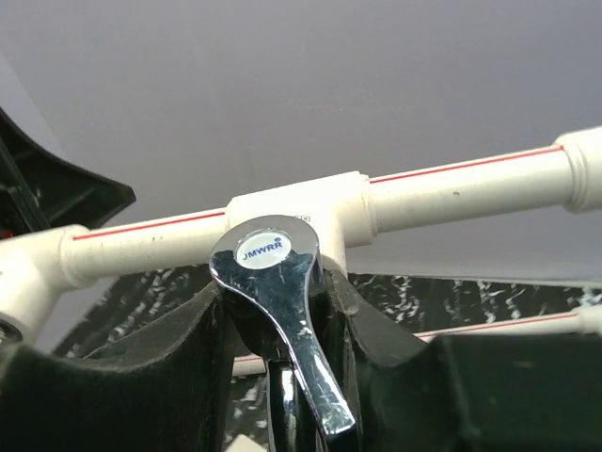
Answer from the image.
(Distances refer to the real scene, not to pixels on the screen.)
[request] For the log: distance between the point at [367, 29] and the point at [334, 180]?
[reply] 394 mm.
[request] Which is the more distant of the point at [546, 290] and the point at [448, 212]?
[reply] The point at [546, 290].
[request] depth from camera for the point at [367, 29]
[reply] 496 mm.
[request] How far is it from the point at [546, 290] over to the point at [349, 47]?
[reply] 434 mm.
[request] What is the depth value of the point at [349, 47]?
[reply] 515 mm.
[request] Tell me how far it is between the point at [101, 336] and the point at [451, 255].
[reply] 620 mm.
